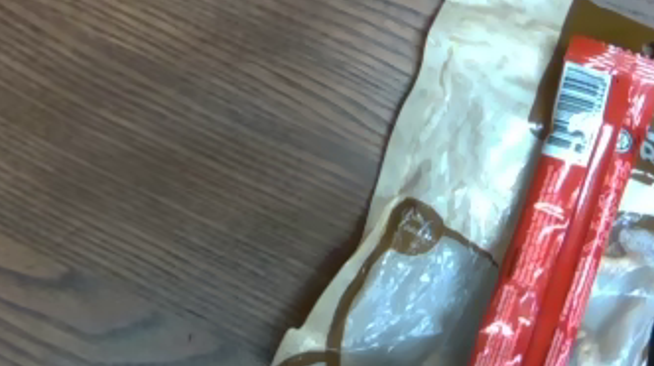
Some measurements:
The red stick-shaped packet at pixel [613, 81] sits 16.1 centimetres from the gripper's fingertips.
